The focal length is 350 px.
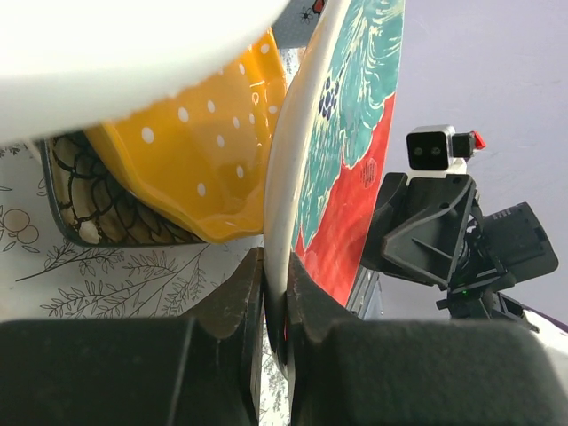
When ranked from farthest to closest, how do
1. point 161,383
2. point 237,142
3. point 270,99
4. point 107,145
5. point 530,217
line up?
point 530,217, point 270,99, point 237,142, point 107,145, point 161,383

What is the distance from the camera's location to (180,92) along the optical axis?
18.8cm

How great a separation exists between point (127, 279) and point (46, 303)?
0.142 ft

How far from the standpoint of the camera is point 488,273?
1.192 feet

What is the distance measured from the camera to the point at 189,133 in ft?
0.628

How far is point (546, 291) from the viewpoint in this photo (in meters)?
0.592

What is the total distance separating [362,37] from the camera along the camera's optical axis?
0.169m

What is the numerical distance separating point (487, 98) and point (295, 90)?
0.543 meters

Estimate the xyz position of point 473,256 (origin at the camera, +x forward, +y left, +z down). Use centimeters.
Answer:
(36.7, -20.9, 4.3)

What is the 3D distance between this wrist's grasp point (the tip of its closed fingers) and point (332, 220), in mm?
77

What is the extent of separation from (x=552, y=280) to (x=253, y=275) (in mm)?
675

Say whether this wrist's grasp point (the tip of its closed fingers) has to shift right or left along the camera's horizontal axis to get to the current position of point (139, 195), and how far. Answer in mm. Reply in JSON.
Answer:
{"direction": "left", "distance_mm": 57}

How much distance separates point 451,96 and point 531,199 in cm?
20.9

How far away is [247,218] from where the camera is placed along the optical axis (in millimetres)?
222

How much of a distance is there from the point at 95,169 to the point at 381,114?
0.177 metres

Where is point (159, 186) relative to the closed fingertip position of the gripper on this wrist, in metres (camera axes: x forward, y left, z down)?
(0.014, 0.054, -0.032)

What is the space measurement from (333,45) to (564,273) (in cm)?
66.3

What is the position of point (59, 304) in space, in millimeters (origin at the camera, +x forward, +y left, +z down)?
(157, 99, 40)

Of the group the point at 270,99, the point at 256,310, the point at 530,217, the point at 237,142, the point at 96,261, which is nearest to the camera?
the point at 256,310

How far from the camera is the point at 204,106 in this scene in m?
0.205

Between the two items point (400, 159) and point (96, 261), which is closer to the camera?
point (96, 261)

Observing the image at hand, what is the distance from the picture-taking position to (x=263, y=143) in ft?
0.874

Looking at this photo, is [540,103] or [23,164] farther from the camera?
[540,103]

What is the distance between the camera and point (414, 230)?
11.06 inches

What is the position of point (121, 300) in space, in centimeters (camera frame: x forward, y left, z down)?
(18.6, 8.4, 4.5)

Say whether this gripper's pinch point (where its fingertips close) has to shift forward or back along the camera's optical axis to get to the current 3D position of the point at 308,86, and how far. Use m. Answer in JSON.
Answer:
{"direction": "back", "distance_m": 0.040}

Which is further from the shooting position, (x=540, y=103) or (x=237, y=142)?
(x=540, y=103)
